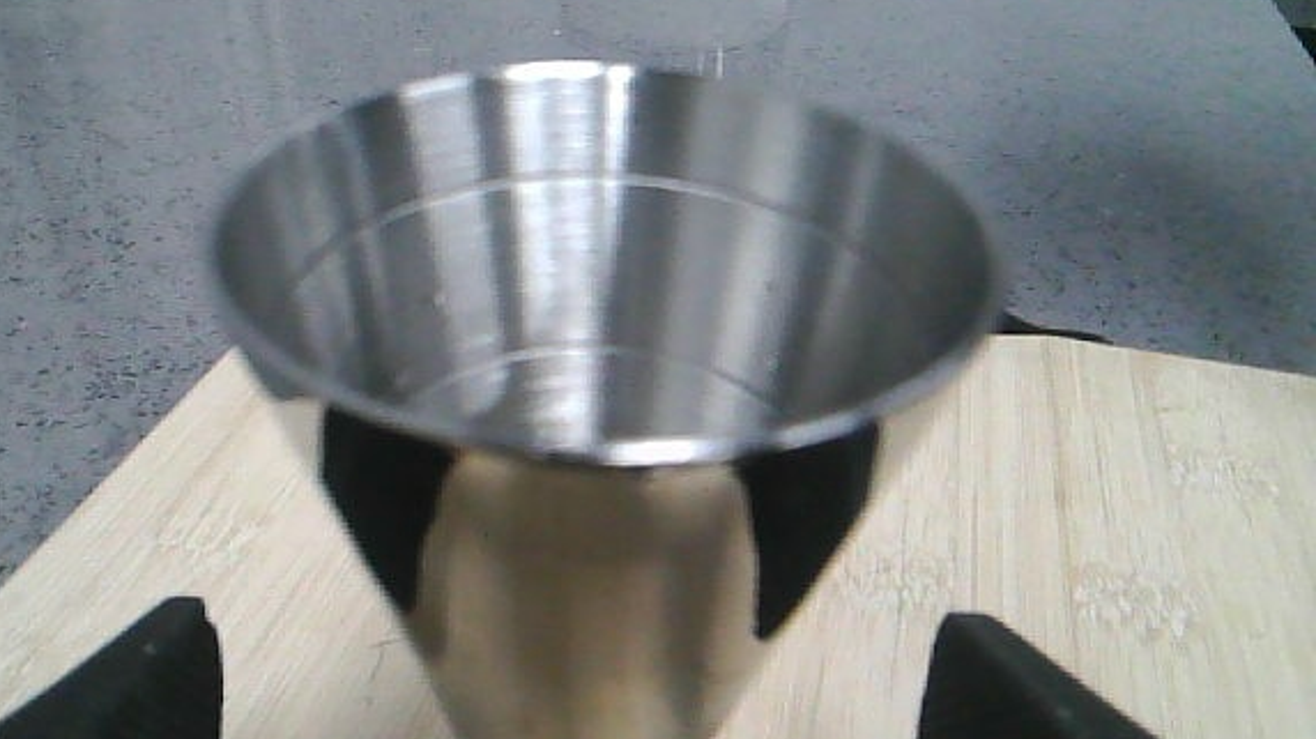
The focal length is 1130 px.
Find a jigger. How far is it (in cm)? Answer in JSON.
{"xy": [597, 332], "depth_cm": 9.1}
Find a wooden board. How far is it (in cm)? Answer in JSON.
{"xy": [1103, 498], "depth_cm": 22.2}
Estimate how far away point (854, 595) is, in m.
0.200
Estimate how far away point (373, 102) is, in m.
0.079
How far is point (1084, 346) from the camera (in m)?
0.265
